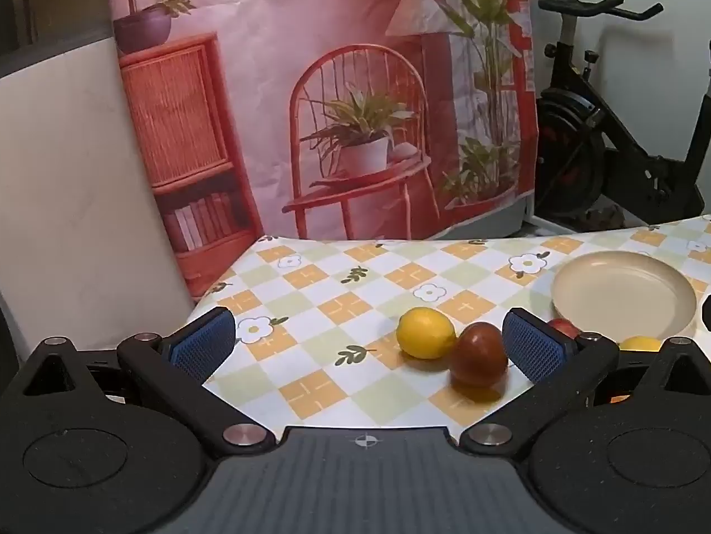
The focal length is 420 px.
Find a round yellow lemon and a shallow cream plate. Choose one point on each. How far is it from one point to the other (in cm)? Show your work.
Round yellow lemon: at (426, 333), depth ≈ 41.8 cm
Shallow cream plate: at (621, 295), depth ≈ 45.8 cm
Difference across the image ≈ 26.6 cm
Depth difference = 45.8 − 41.8 = 4.0 cm
Distance = √(difference across the image² + depth difference²) = √(26.6² + 4.0²) = 26.9 cm
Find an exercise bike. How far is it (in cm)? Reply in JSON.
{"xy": [577, 167], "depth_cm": 141.5}
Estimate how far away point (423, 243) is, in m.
0.686
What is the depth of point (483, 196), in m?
1.370
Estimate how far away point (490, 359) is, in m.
0.367
